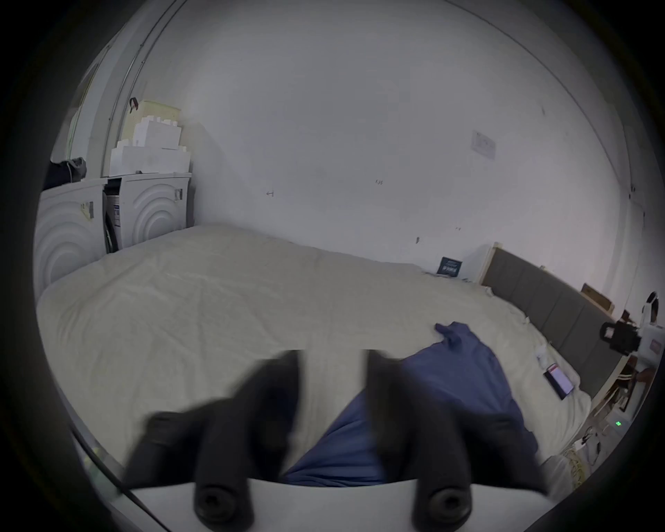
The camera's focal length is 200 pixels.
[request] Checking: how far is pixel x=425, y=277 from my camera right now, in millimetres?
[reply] 1047 millimetres
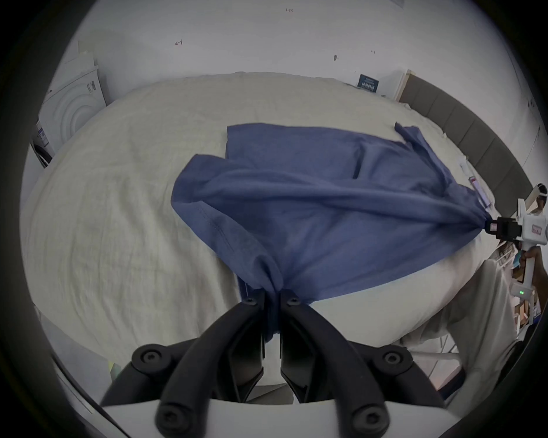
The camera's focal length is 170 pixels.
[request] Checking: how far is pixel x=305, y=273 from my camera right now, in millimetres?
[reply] 132 millimetres
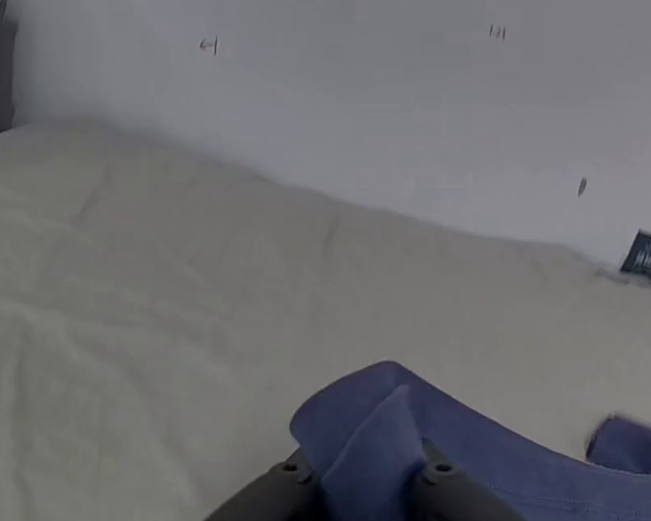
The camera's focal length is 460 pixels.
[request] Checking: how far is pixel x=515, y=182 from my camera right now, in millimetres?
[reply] 1062 millimetres
